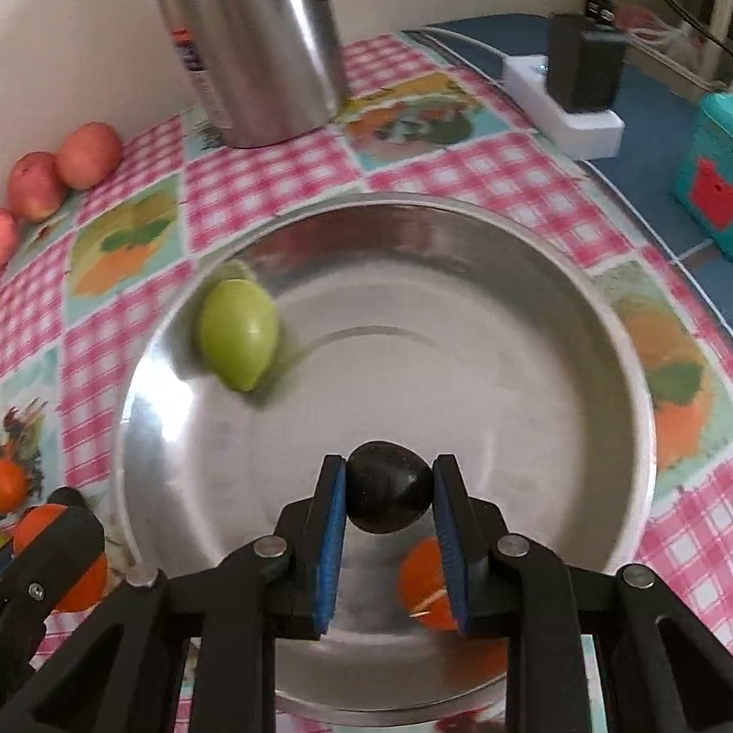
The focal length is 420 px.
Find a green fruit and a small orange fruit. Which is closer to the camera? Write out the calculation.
Green fruit: at (236, 324), depth ≈ 18.3 cm
Small orange fruit: at (87, 589), depth ≈ 9.9 cm
Depths: 9.9 < 18.3
Closer: small orange fruit
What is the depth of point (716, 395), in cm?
16.4
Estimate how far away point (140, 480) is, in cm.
16.6
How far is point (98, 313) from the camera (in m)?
0.245
